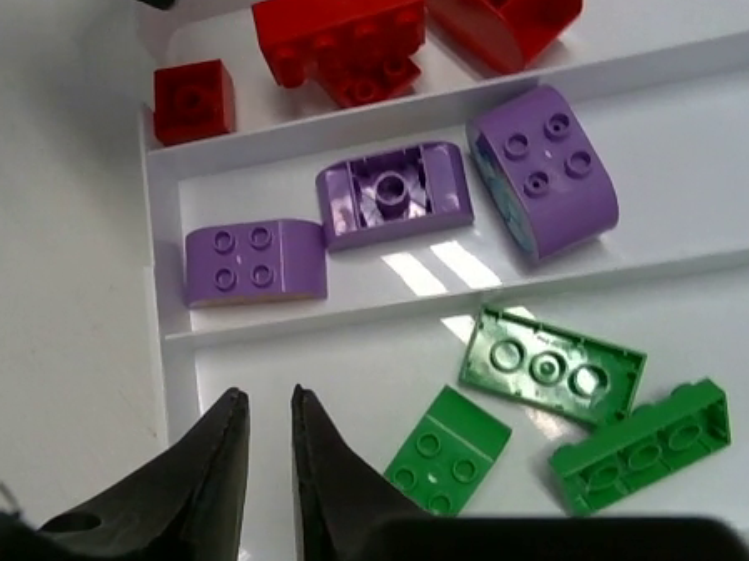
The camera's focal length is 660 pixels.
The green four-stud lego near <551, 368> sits 15.0 cm from the gripper's fingertips.
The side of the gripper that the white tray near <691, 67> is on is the right.
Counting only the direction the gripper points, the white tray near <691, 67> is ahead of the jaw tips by 16.6 cm.
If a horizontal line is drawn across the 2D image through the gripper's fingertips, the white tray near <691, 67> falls above it.
